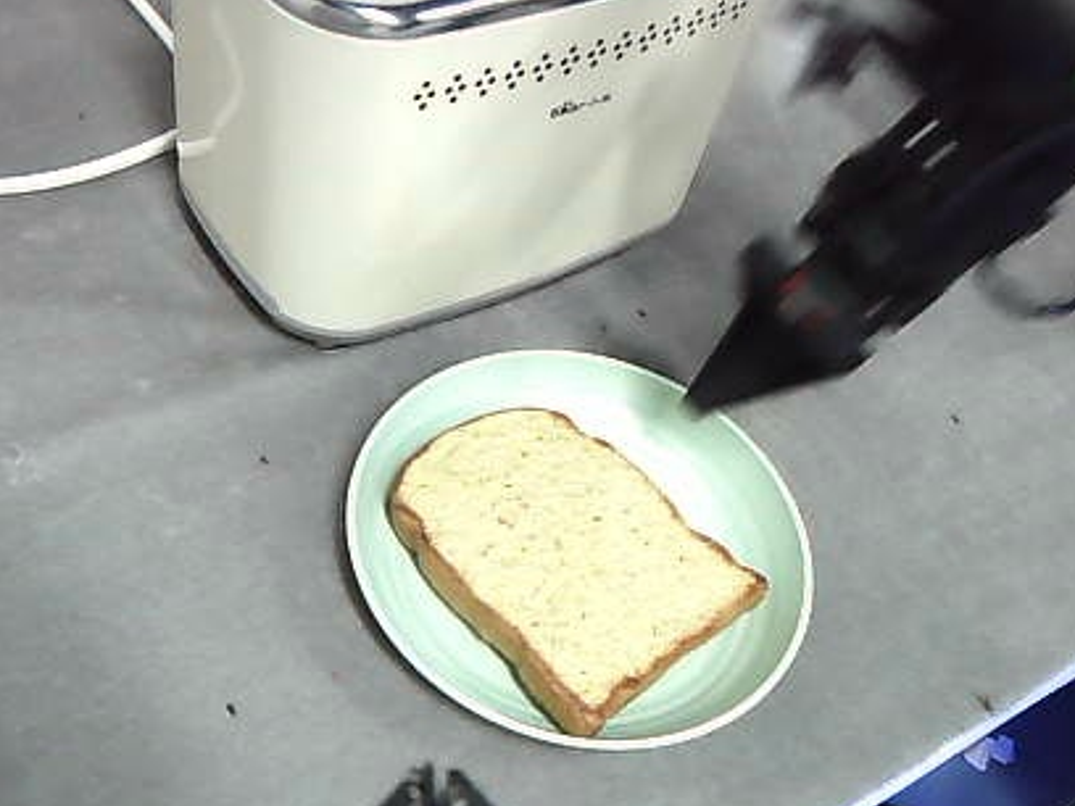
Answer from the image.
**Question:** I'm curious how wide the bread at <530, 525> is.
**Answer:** Roughly 13.9 cm.

